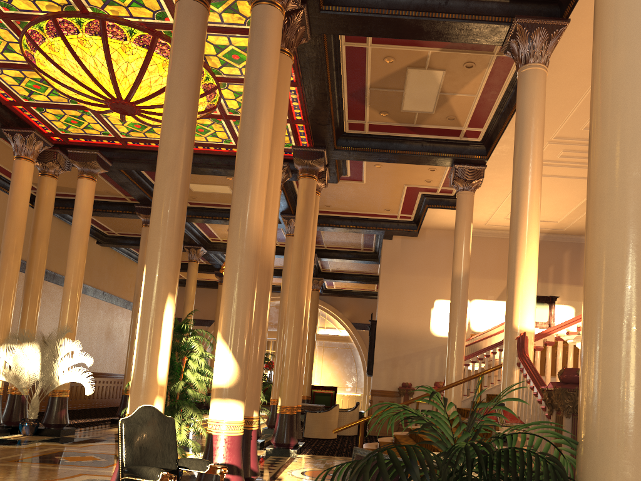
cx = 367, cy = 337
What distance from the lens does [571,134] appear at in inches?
403

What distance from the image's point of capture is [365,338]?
27.5m

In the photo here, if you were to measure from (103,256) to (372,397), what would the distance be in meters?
11.7

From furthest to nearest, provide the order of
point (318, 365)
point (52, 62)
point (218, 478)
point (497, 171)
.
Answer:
point (318, 365) → point (497, 171) → point (52, 62) → point (218, 478)

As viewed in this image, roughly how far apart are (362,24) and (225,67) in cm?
271

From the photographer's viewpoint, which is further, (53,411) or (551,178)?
(551,178)

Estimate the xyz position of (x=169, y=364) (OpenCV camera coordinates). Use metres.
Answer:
(-2.01, 0.28, 5.65)

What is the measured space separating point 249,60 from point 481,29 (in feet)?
9.92

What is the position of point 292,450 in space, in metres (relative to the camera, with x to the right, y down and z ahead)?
(-1.28, 2.07, 9.97)

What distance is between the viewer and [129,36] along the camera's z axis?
25.0ft

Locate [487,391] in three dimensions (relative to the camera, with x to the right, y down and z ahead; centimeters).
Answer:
(245, 106, 1064)

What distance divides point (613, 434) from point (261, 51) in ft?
17.8

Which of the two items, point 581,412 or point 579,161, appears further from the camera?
point 579,161

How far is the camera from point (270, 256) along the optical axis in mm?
6474

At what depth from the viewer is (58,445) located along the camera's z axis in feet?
31.3

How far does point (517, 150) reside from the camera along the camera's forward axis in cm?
664

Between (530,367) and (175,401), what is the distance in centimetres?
407

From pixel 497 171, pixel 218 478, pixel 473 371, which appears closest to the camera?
pixel 218 478

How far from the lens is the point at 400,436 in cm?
1015

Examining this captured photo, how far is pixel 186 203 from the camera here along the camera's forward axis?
576 centimetres

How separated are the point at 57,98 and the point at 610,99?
10621 mm

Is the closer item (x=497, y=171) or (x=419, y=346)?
(x=497, y=171)

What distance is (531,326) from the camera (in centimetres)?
637
